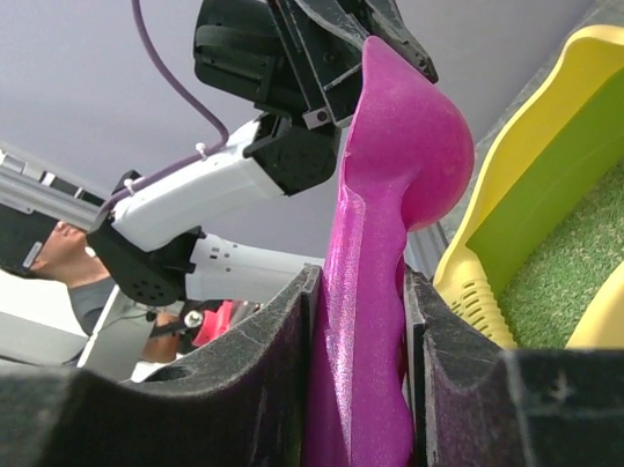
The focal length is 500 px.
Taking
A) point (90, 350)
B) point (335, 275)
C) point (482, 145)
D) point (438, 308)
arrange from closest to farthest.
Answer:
point (438, 308) < point (335, 275) < point (482, 145) < point (90, 350)

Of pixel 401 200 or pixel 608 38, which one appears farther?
pixel 608 38

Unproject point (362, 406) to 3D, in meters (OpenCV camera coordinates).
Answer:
(0.011, 0.036, 0.105)

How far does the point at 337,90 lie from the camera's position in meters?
0.287

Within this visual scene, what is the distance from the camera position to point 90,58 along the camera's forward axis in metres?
0.793

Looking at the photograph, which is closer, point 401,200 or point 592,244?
point 401,200

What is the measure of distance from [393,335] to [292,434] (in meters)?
0.036

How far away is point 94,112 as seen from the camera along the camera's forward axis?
0.843m

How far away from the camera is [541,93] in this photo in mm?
446

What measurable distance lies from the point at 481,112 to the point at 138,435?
0.818 metres

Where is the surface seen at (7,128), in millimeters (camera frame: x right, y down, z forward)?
(-481, -169, 872)

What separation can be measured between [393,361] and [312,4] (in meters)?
0.214

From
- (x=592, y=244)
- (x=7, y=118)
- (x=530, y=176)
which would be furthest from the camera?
(x=7, y=118)

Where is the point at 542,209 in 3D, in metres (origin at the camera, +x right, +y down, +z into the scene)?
(0.258, -0.026, 0.532)

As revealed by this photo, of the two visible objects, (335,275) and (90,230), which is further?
(90,230)

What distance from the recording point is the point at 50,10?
2.494ft

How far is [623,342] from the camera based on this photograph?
0.299 meters

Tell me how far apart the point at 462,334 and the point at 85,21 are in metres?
0.825

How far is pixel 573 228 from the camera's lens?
0.510 m

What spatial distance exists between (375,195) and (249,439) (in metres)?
0.098

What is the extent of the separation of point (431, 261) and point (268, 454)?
2.347ft

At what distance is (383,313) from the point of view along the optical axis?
12.3 cm

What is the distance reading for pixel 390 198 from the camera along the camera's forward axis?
152 millimetres
